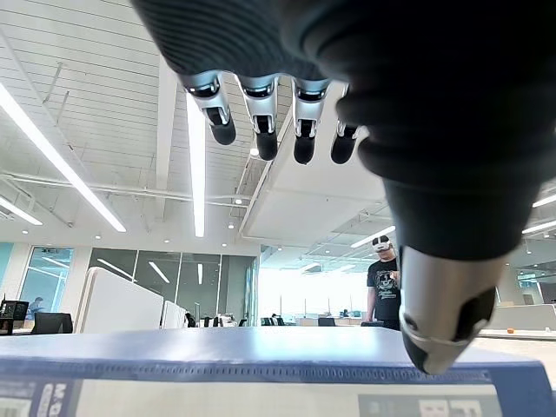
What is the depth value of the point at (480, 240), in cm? 6.0 cm
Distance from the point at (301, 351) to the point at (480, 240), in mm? 97 mm
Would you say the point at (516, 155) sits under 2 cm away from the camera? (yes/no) No
